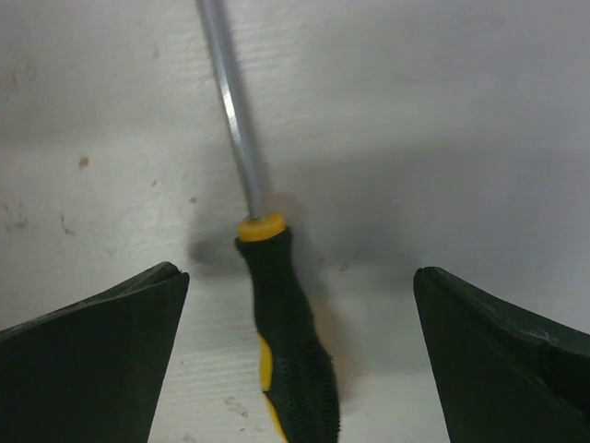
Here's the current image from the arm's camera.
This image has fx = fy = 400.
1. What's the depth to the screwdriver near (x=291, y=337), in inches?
It's about 5.7 inches away.
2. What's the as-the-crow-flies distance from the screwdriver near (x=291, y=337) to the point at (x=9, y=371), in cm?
It's about 9.5 centimeters.
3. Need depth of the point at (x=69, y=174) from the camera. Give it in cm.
Looks like 15.0 centimeters.
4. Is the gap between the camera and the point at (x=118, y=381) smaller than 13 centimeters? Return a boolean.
True
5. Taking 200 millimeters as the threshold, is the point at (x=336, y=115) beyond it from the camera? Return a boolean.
False
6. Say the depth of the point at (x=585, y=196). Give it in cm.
That's 13.7 centimeters.
